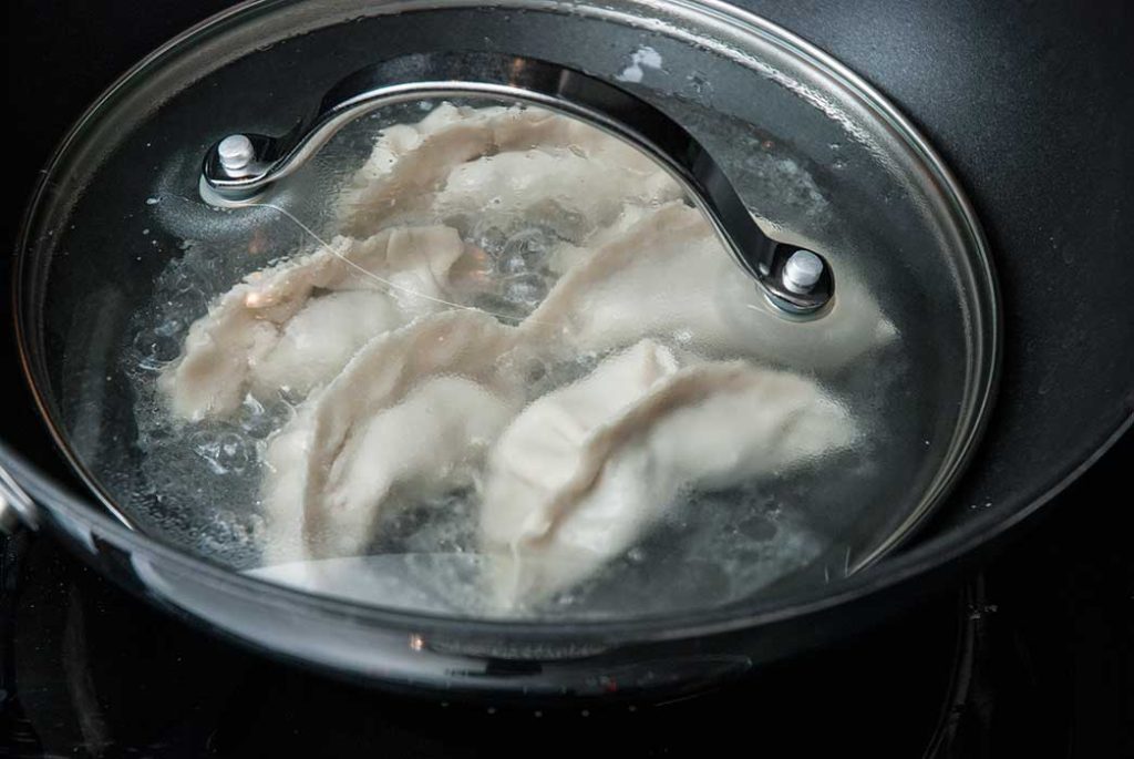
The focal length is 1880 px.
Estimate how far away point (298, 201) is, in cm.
46.7
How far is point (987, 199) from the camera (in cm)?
51.5
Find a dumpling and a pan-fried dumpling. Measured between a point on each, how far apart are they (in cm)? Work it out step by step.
Dumpling: pixel (633, 460), depth ≈ 43.0 cm
Pan-fried dumpling: pixel (692, 300), depth ≈ 45.1 cm
Gap in the image plane ≈ 4.0 cm
Depth gap = 45.1 - 43.0 = 2.1 cm
Straight-line distance = sqrt(gap in the image plane^2 + depth gap^2) = sqrt(4.0^2 + 2.1^2) = 4.5 cm
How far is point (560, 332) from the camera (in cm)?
44.6
